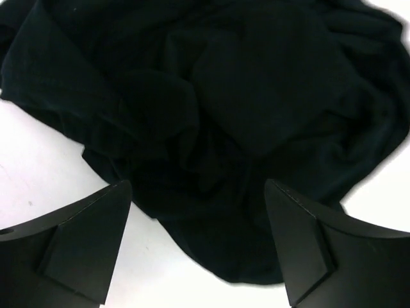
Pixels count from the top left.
Operator: Relative to where the hand is now, is the t-shirt at [243, 96] left or right? Format: JSON
Robot: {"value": "right"}
Operator: What's the forward offset of the t-shirt at [243, 96] from the fingertips along the tool axis in cm? A rough figure will do. Format: JSON
Robot: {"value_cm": 9}
